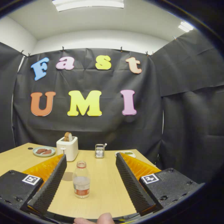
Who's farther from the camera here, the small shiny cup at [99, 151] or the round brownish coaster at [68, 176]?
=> The small shiny cup.
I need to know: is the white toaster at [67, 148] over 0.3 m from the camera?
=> Yes.
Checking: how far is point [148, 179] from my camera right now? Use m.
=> 0.067 m.
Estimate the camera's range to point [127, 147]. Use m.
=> 0.959 m.
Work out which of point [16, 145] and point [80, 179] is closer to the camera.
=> Point [80, 179].
